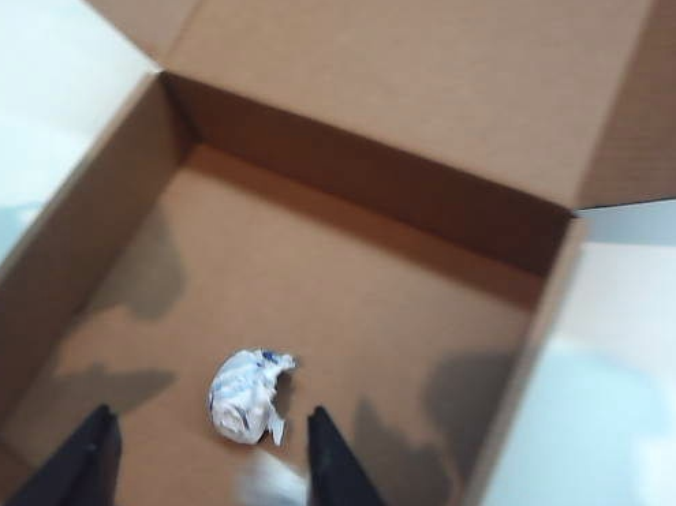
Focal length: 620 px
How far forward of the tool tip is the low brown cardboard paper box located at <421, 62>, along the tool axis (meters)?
0.193 m

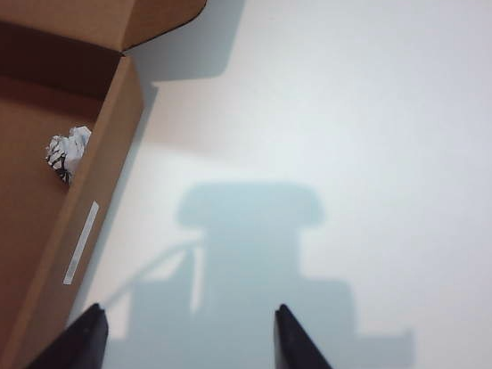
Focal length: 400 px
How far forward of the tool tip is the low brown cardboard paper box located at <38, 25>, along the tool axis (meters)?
0.159 m

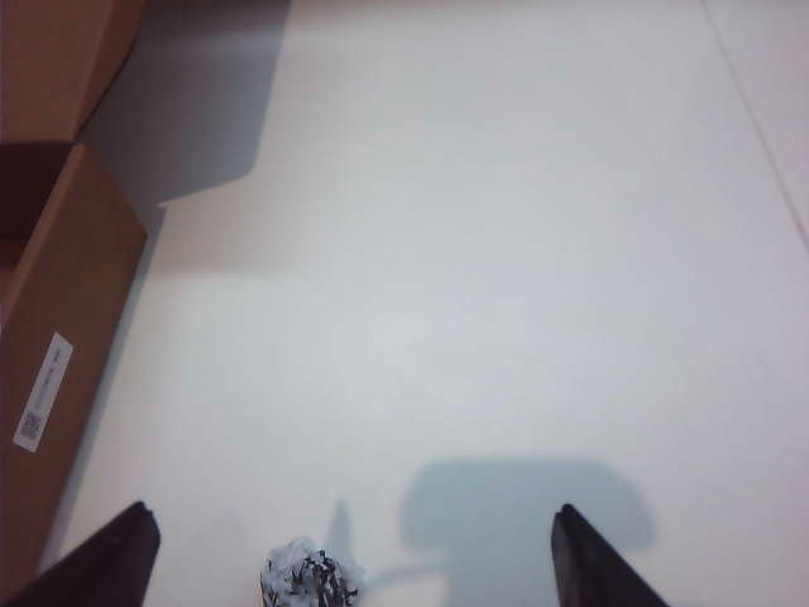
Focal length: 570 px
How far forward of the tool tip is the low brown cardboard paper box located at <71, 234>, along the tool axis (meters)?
0.142 m

